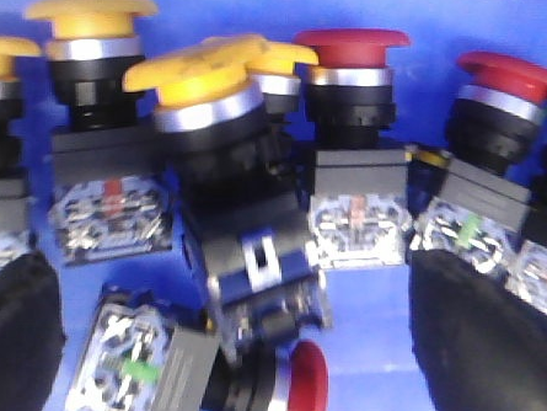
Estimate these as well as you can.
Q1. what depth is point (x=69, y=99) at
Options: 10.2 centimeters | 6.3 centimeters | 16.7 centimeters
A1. 16.7 centimeters

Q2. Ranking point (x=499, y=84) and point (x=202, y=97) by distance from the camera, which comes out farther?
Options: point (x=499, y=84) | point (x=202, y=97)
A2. point (x=499, y=84)

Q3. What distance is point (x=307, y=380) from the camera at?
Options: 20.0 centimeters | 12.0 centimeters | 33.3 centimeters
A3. 20.0 centimeters

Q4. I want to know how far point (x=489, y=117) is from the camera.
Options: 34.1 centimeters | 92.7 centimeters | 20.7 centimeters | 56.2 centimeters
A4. 20.7 centimeters

